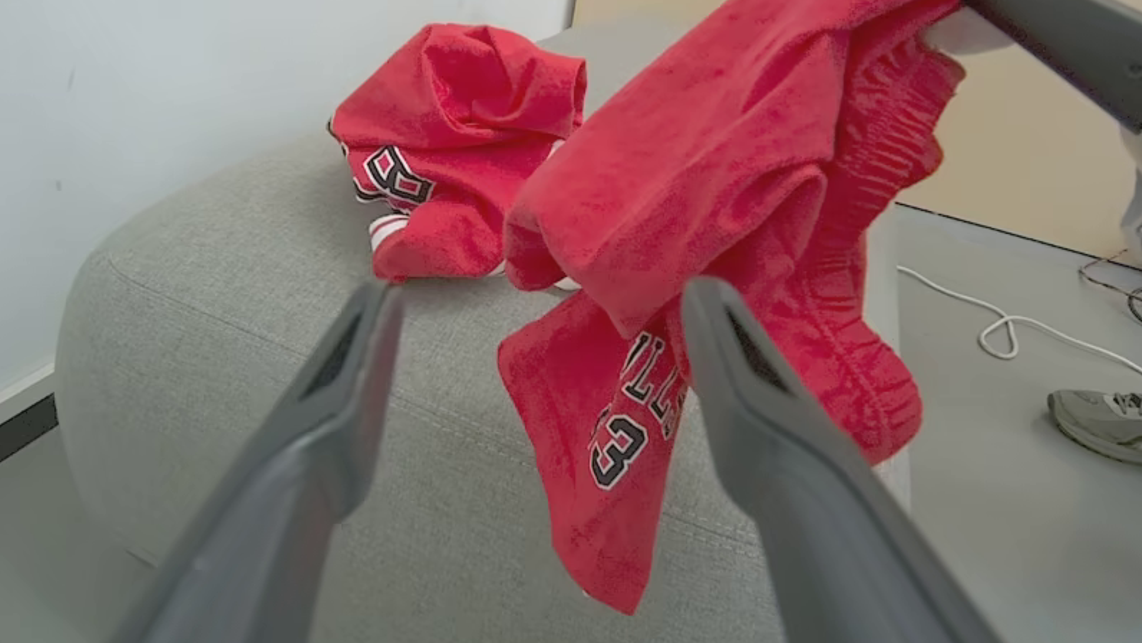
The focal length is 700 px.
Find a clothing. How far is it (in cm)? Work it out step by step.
Pixel: (464, 111)
Edge pixels: (373, 266), (506, 31)
Span in pixels = √((506 - 373)² + (266 - 31)²) = 270 px
True span ≈ 15.9 cm
Depth = focal length × true span / span in pixels = 700 × 15.9 / 270 = 41.2 cm
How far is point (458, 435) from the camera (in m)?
0.371
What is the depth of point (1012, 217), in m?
1.574
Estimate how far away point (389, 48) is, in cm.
106.4
